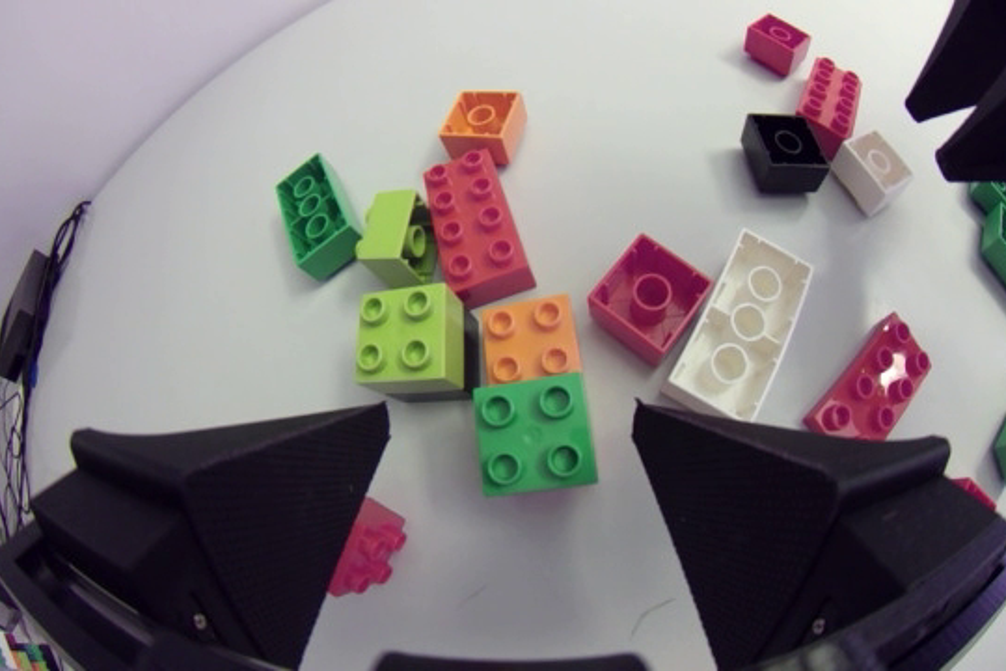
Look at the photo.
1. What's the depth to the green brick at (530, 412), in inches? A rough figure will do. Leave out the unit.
4
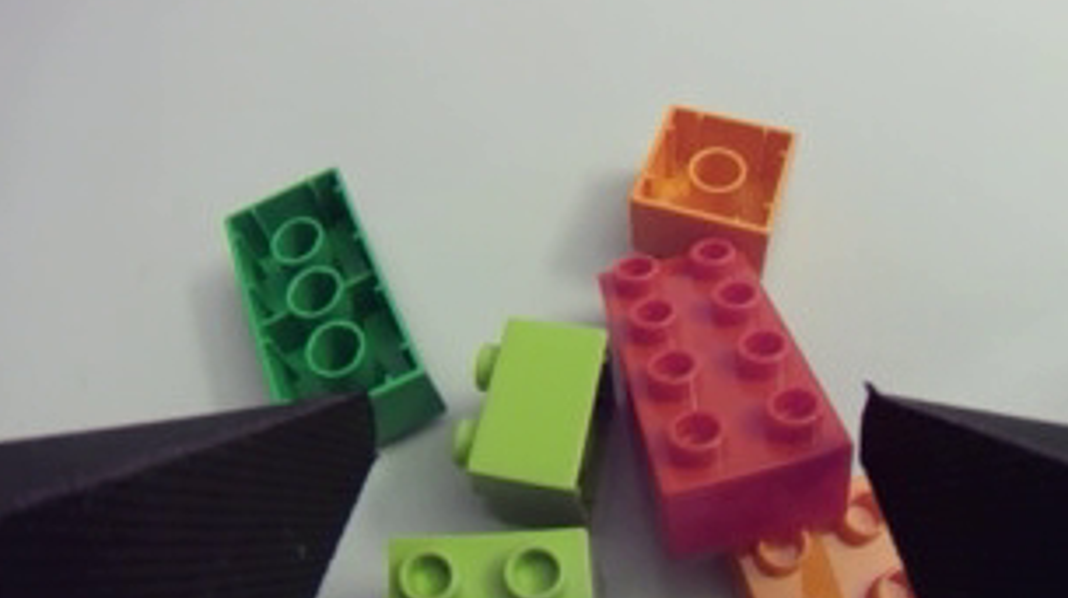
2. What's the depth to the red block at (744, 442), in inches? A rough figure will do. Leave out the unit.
5
